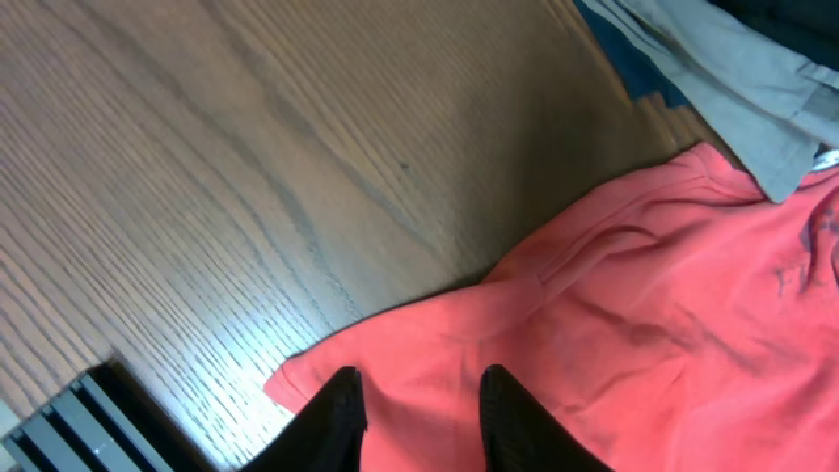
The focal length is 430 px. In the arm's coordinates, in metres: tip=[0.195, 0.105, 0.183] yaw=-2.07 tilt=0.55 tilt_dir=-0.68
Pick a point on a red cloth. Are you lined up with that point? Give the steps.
Red cloth: at (653, 312)
Spot straight below the gripper: (388, 311)
Offset right in the picture ≈ 0.188 m
Offset up in the picture ≈ -0.001 m
Picture right, in the arm's axes = (cos(yaw), sin(yaw)) = (cos(-2.07), sin(-2.07)) = (-0.479, -0.878)
Picture up, in the arm's axes = (-sin(yaw), cos(yaw)) = (0.878, -0.479)
Move = offset right × picture right + offset up × picture up = 0.188 × (-0.479, -0.878) + (-0.001) × (0.878, -0.479) = (-0.091, -0.165) m
Goal = tip + move = (0.195, 0.105) + (-0.091, -0.165) = (0.104, -0.060) m
Distance to move = √((-0.091)² + (-0.165)²) = 0.188 m
Lined up (within 0.02 m)? 0.188 ≥ 0.02, so no
